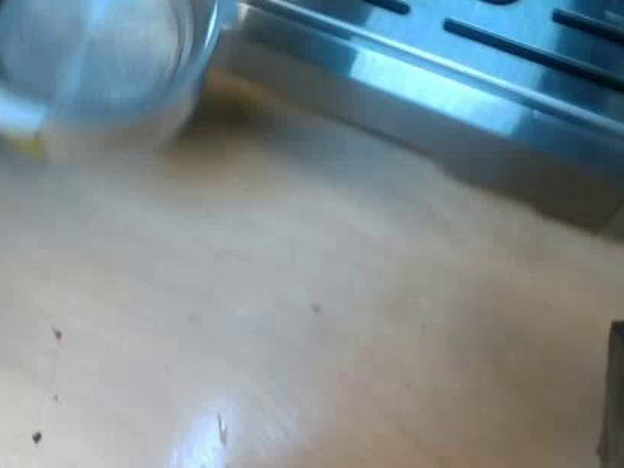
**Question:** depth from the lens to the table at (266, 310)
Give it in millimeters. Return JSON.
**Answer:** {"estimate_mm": 357}

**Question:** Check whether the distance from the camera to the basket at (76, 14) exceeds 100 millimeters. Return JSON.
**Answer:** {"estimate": true}

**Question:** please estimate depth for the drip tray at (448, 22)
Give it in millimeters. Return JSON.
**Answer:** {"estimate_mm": 318}

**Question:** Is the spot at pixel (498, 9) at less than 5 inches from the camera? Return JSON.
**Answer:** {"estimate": false}

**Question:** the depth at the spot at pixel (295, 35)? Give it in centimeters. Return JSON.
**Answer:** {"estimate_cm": 32}

